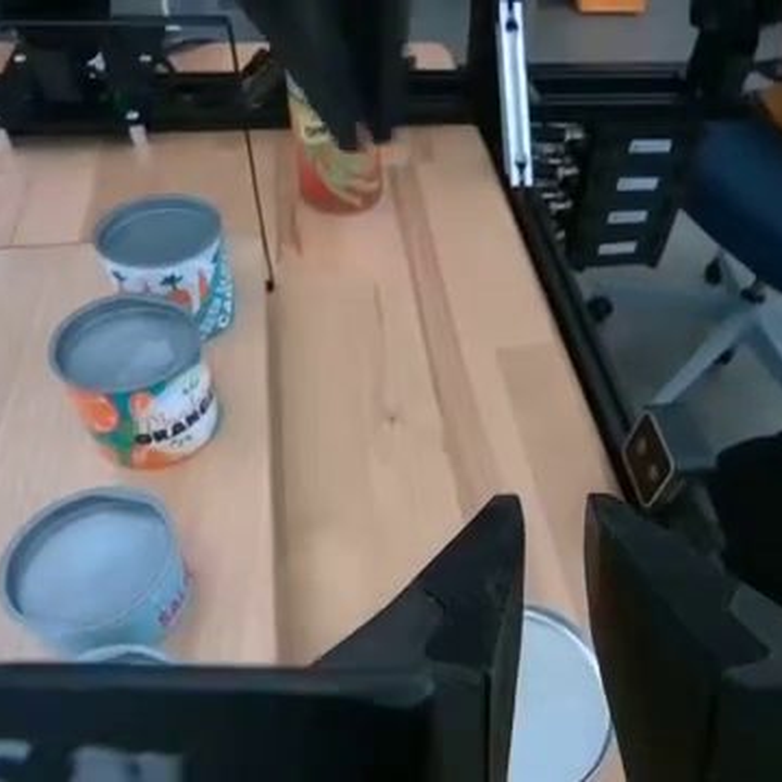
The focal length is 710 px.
I need to center on the low tin @ (561,726). Shift left or right? right
How far is the grey-topped can @ (94,572) from the end of the gripper fingers, in centimetres? 24 cm
In the eye-in-hand camera, how far vertically is the low tin @ (561,726) from the gripper's approach line, in centimetres? down by 13 cm
Depth estimate for the low tin @ (561,726), please. Report lengths in centimetres. 23 cm
